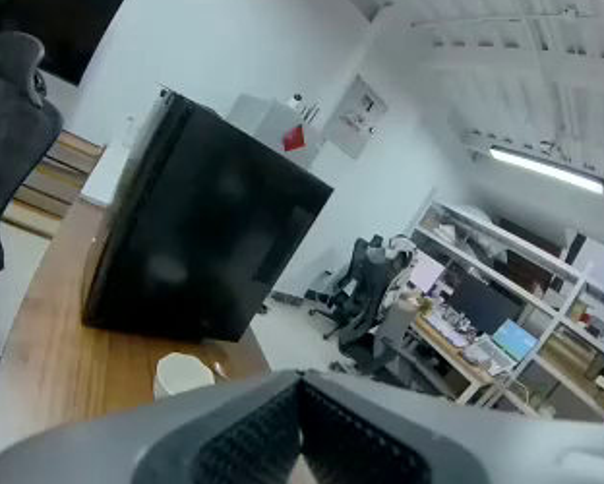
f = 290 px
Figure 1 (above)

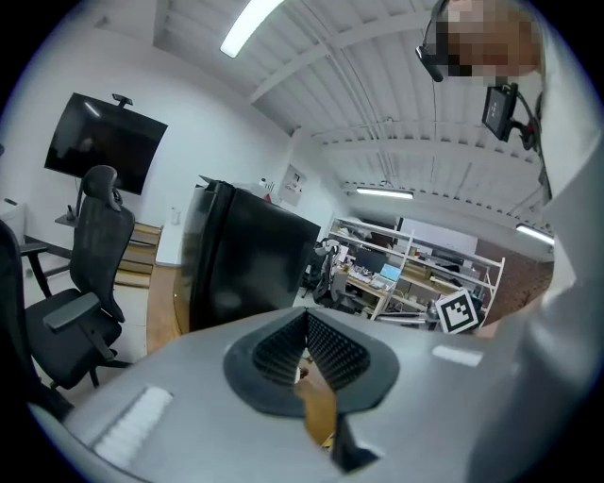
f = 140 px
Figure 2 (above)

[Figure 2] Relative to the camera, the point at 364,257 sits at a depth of 2.71 m.
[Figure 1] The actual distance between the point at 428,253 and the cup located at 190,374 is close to 3.73 m.
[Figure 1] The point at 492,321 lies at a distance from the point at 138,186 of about 2.78 m.
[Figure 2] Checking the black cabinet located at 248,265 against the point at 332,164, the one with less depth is the black cabinet located at 248,265.
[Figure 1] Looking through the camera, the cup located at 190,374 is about 0.48 m away.
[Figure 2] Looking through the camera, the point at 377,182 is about 3.13 m away.
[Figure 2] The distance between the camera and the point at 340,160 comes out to 2.77 m.
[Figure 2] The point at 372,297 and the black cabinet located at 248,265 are 3.26 m apart.
